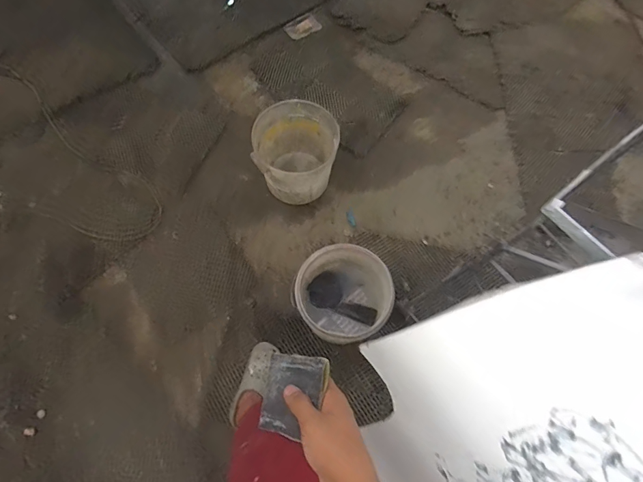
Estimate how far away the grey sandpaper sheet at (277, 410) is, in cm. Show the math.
Endpoints: (307, 355), (288, 439)
Actual span ≈ 10.4 cm
Apparent span = √((307 − 288)² + (439 − 355)²) = 86 px
Focal length ≈ 390 px
Depth = focal length × actual span / apparent span = 390 × 10.4 / 86 = 47.2 cm
